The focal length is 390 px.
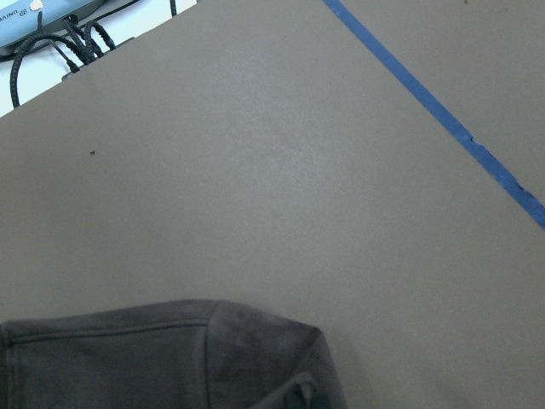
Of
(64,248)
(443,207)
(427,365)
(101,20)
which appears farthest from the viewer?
(101,20)

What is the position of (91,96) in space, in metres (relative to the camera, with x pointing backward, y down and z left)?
(-0.309, -0.084, 0.143)

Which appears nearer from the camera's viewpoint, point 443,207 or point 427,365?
point 427,365

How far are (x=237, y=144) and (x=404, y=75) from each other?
0.128 m

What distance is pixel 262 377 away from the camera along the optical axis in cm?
21.7

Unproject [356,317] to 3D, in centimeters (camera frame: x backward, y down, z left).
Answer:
(-22.3, 6.5, -4.7)

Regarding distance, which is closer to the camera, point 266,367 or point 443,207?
point 266,367

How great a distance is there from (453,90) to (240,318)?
20.7cm

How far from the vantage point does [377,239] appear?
9.38 inches

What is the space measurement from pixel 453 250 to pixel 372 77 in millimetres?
133

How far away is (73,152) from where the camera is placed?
0.957 feet

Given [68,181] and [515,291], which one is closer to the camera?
[515,291]

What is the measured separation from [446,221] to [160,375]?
190 millimetres

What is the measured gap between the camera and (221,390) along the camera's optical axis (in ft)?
0.711

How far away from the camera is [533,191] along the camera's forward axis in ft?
0.778

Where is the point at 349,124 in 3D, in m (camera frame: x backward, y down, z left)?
(-0.270, -0.054, -0.052)

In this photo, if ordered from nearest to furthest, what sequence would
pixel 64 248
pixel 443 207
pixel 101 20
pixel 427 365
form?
pixel 427 365 < pixel 443 207 < pixel 64 248 < pixel 101 20

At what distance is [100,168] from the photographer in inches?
11.16

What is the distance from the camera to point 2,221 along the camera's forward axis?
0.277 m

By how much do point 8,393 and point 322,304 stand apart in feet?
0.633

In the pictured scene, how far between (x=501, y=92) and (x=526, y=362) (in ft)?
0.559

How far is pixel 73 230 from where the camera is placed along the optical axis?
0.268 metres

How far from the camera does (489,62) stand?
27.5cm
